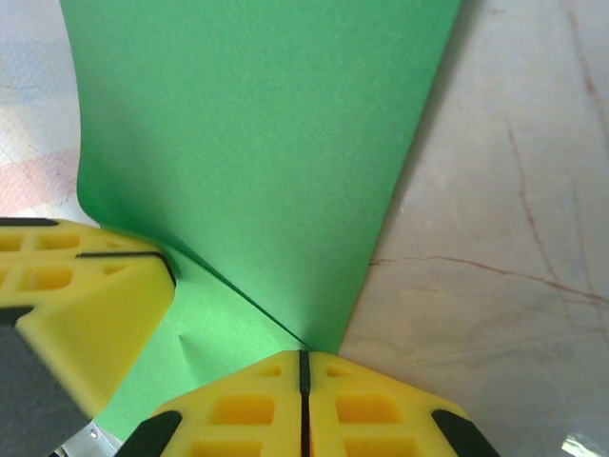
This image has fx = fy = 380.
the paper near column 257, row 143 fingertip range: 0.056 metres
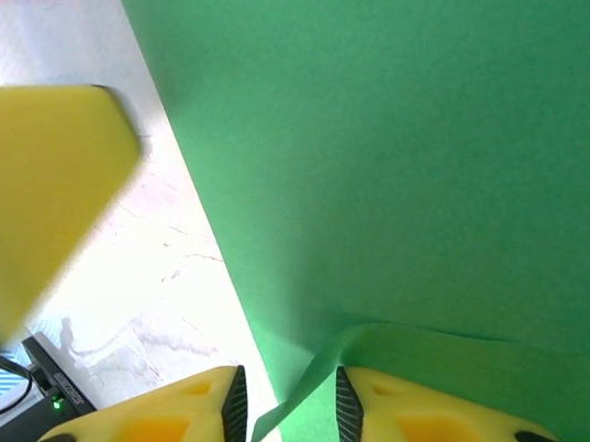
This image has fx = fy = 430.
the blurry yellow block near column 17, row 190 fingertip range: 0.065 metres
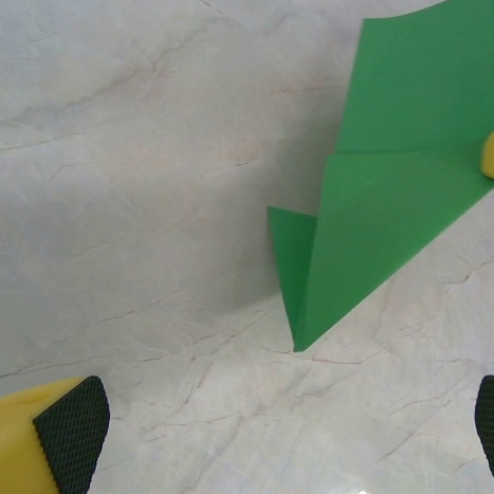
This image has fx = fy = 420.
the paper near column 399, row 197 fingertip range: 0.112 metres
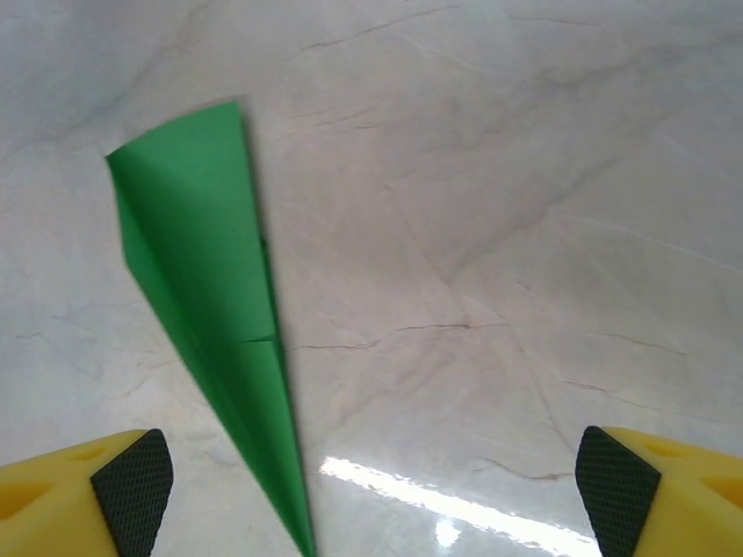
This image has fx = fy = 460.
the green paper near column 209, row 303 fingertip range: 0.139 metres
